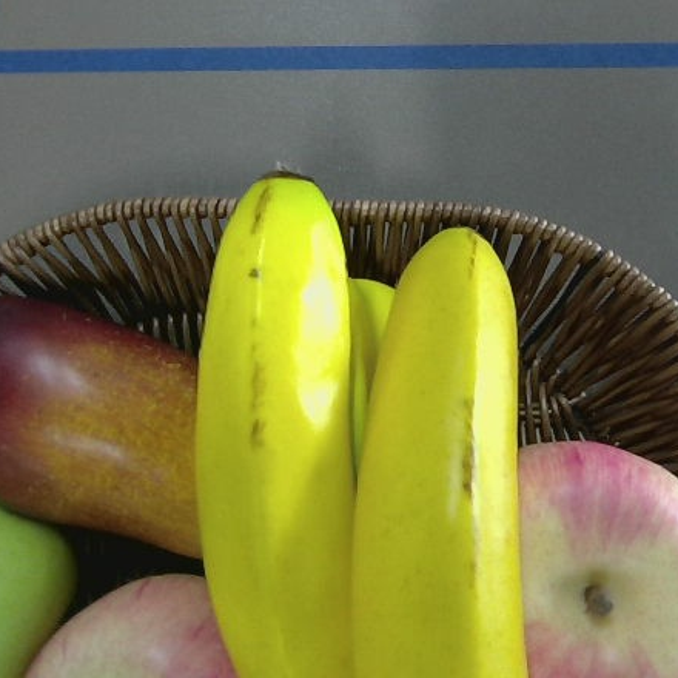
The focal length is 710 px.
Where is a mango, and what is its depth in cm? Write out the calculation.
Pixel: (57, 404)
Edges: (43, 520), (94, 316)
Apparent size = sqrt((94 - 43)^2 + (520 - 316)^2) = 210 px
True size ≈ 6.4 cm
Distance = focal length * true size / apparent size = 710 * 6.4 / 210 = 21.6 cm
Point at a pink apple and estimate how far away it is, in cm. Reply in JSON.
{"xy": [629, 578], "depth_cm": 18.0}
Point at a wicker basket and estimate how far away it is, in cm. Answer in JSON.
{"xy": [623, 370], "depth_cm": 25.1}
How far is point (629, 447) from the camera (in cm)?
25.8
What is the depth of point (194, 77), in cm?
29.5
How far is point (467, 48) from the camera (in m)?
0.292
